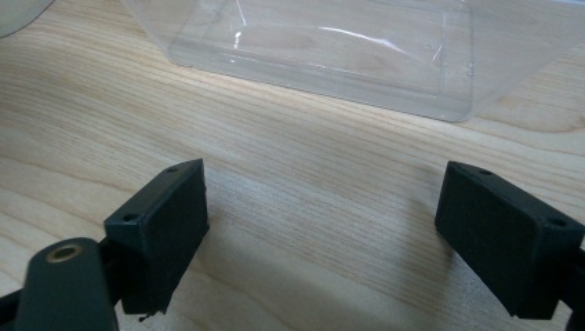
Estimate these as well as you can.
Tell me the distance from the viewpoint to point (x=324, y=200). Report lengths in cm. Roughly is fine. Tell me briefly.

Roughly 11 centimetres.

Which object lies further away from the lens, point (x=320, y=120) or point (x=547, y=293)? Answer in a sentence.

I think point (x=320, y=120).

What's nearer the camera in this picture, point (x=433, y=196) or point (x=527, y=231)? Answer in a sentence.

It looks like point (x=527, y=231) is nearer.

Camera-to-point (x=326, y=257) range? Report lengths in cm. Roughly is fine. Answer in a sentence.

It's about 10 centimetres away.

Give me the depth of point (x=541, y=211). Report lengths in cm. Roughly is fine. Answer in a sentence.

It's 6 centimetres away.

